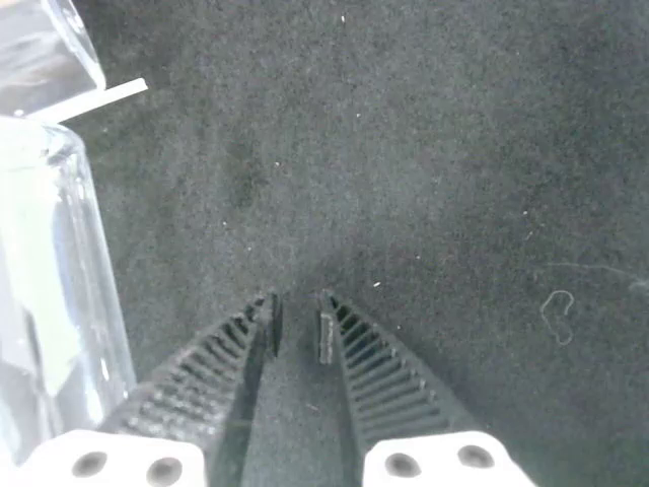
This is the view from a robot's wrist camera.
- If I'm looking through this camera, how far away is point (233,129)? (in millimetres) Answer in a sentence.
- The camera is 157 mm from point (233,129).
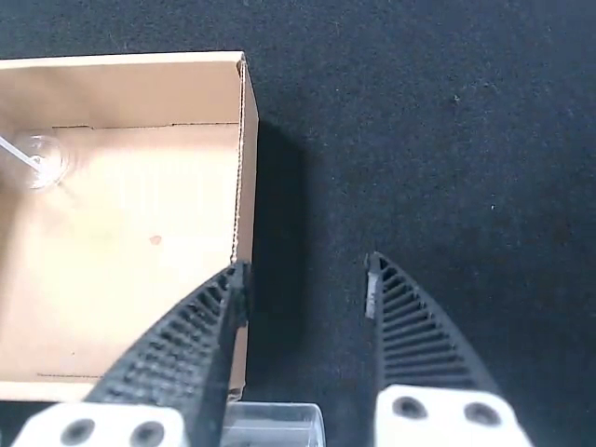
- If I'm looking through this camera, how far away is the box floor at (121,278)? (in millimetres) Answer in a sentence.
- The camera is 209 mm from the box floor at (121,278).
